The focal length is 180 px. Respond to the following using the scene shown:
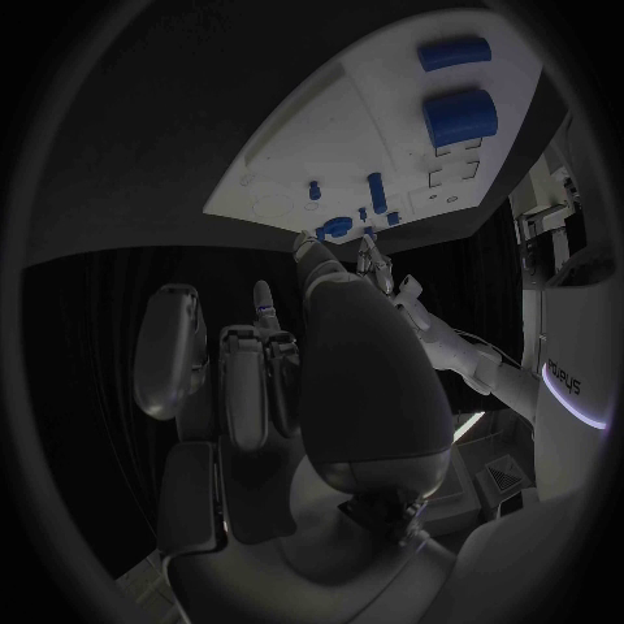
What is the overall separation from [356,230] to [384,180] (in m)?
0.22

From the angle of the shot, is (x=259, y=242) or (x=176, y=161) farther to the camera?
(x=259, y=242)

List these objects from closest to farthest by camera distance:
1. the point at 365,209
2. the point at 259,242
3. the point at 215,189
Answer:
the point at 215,189
the point at 365,209
the point at 259,242

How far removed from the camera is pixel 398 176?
0.19 m

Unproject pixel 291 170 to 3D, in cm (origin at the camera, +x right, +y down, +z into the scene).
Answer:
(-1.6, -11.3, 15.4)

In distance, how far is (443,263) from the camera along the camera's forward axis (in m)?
1.08

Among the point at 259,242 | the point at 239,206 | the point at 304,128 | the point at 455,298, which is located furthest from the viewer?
the point at 455,298

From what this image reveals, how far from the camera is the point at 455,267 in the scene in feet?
3.48

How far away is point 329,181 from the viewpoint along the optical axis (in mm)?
181

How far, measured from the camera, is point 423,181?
20.1 cm

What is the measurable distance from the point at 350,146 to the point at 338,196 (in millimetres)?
89

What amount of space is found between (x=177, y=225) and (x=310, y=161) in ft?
0.73

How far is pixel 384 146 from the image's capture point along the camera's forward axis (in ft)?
0.43

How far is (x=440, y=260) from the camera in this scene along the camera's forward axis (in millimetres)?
1089

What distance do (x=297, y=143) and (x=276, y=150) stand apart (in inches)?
0.72

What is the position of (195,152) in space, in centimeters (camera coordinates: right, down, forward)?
(-10.6, -12.0, 11.8)

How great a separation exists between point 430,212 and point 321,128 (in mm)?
328

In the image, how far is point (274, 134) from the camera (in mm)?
110

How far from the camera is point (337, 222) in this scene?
31.9 centimetres

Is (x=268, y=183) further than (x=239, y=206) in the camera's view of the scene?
No

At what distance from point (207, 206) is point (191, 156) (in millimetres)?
81

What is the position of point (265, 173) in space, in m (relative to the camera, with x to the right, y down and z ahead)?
(-0.042, -0.109, 0.150)

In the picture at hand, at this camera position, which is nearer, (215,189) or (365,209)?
(215,189)
